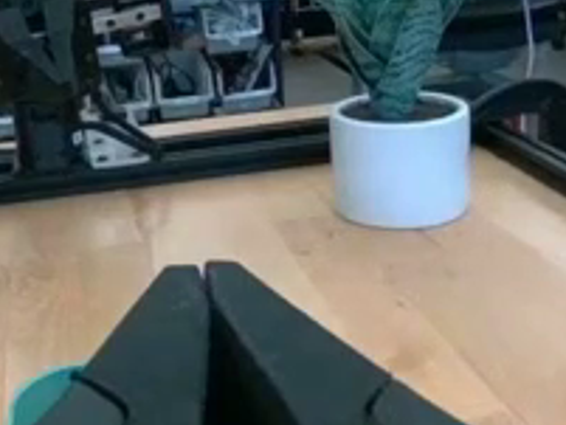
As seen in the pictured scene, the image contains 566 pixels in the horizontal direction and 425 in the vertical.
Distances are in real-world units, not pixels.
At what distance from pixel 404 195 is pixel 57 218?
0.24 meters

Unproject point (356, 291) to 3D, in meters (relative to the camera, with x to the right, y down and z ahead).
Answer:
(0.038, 0.043, 0.535)

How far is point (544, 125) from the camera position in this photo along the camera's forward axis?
771 mm

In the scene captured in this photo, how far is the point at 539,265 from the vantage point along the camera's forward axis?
1.843 ft

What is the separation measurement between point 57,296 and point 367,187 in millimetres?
213

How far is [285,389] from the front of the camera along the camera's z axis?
0.243ft

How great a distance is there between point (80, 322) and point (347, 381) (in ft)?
1.45

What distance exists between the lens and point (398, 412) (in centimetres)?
7.2

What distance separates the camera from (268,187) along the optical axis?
0.69 metres

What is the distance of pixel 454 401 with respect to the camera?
0.43 meters

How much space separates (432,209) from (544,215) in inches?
2.88

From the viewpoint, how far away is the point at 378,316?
50.7 cm

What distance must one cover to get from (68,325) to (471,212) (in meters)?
0.28

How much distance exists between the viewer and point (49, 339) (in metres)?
0.48

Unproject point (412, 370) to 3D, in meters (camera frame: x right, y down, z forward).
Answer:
(0.058, 0.074, 0.456)

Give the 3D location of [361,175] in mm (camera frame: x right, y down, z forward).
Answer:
(47, -25, 610)

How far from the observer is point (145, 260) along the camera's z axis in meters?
0.58
